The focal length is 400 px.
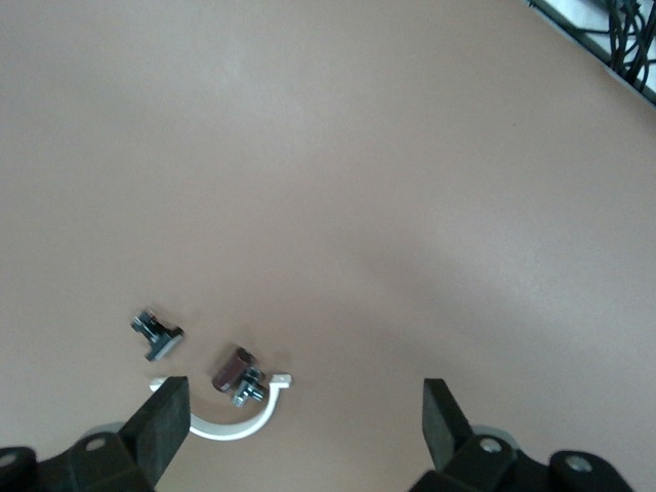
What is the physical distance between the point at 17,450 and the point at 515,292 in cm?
56.3

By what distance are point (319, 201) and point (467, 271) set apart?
22.5 cm

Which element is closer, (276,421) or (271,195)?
(271,195)

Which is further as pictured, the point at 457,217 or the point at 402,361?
the point at 402,361

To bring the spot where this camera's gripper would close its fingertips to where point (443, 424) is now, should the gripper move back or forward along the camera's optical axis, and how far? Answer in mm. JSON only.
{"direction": "back", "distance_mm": 41}

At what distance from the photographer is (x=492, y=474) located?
0.306ft

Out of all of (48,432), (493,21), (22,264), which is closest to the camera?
(493,21)

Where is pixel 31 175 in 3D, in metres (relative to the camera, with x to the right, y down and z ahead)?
(-0.398, -0.099, 0.522)

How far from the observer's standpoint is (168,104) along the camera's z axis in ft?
1.651

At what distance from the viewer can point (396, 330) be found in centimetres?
56.4

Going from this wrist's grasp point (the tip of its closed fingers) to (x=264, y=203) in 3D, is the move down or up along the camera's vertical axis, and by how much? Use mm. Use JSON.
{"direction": "up", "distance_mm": 125}

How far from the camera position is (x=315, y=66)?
49.4cm

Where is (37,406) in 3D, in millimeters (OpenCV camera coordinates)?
(-440, 234, 590)

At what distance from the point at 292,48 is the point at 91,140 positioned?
0.938ft

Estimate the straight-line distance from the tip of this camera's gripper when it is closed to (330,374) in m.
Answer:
0.431

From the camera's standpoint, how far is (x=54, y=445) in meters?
0.603

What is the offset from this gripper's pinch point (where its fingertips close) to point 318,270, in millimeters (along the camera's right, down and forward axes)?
(-7, -35, 383)

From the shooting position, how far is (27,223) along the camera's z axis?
0.535 metres

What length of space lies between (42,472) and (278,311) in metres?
0.460

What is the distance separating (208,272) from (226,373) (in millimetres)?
143

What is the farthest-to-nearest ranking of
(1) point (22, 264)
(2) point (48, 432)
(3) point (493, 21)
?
(2) point (48, 432)
(1) point (22, 264)
(3) point (493, 21)

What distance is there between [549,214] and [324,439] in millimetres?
457

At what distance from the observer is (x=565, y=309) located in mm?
557

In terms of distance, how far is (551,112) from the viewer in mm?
504

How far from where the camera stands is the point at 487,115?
0.505 meters

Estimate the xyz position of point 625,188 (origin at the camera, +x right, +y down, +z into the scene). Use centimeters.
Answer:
(39.1, -8.3, 52.3)

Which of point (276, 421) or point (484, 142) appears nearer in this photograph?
point (484, 142)
